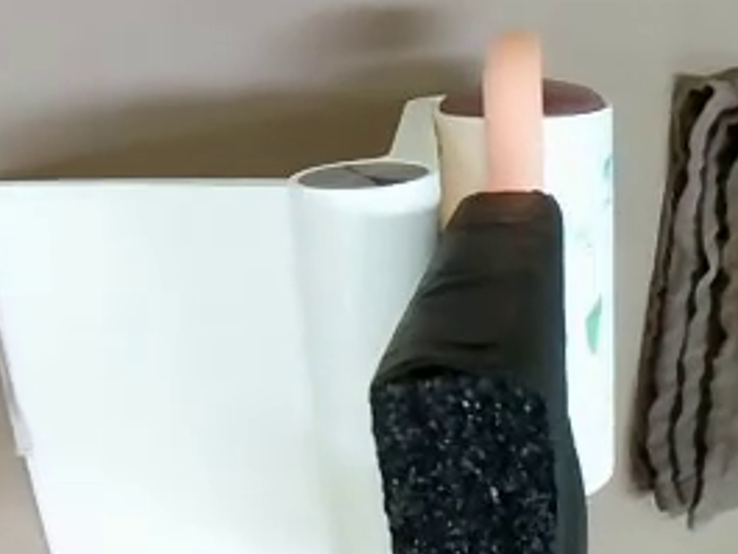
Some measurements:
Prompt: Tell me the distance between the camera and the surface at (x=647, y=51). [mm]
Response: Roughly 308 millimeters.

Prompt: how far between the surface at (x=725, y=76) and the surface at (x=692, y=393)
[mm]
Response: Roughly 113 millimeters.

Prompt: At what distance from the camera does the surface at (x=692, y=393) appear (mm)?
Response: Roughly 340 millimeters.

